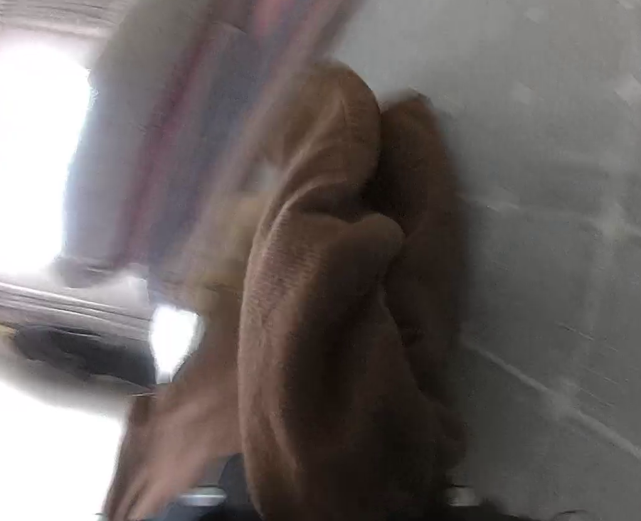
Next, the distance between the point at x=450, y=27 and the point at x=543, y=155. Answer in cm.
My estimate is 19.3 cm.
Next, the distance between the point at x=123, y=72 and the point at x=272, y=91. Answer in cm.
My estimate is 30.9 cm.
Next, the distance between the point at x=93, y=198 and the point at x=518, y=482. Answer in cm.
My estimate is 89.4 cm.
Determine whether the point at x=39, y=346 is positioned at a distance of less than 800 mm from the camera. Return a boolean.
False
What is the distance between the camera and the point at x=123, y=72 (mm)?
Estimated at 640 mm.
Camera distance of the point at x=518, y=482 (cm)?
It's about 12.1 cm away.
